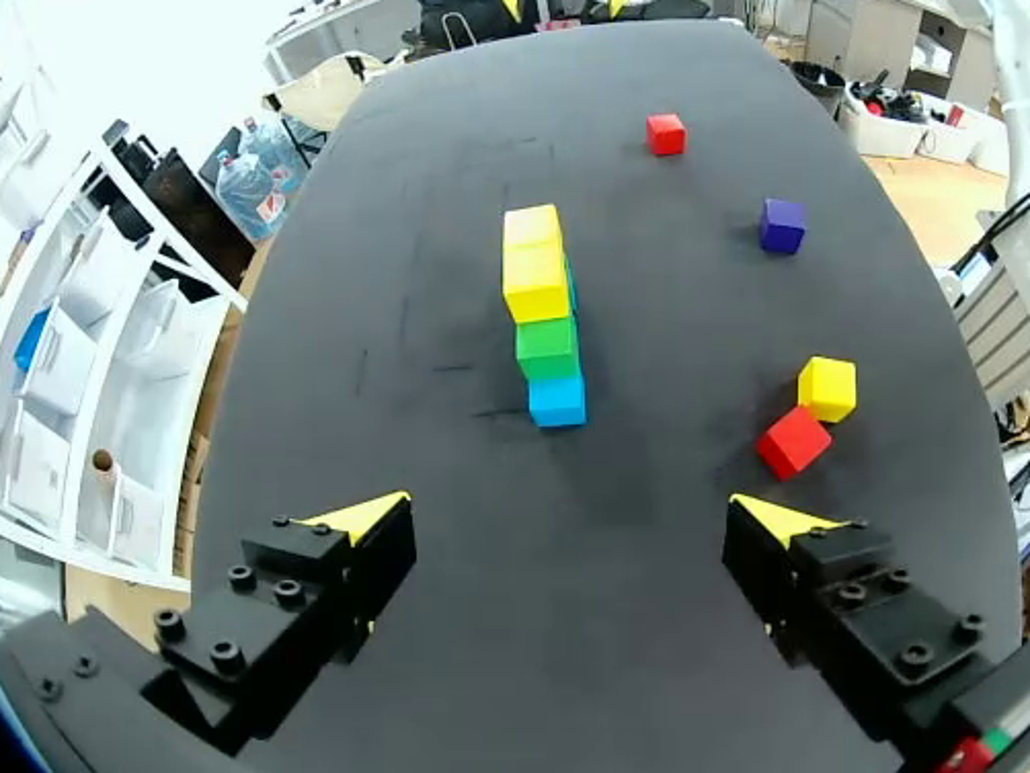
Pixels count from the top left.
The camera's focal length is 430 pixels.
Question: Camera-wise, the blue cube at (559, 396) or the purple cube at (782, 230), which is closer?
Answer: the blue cube

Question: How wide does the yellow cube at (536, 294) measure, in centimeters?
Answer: ~3.3 cm

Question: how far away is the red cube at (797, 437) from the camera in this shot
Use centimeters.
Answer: ~21.4 cm

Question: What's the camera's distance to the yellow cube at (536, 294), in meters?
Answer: ~0.220 m

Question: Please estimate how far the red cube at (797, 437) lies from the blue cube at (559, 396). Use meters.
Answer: ~0.139 m

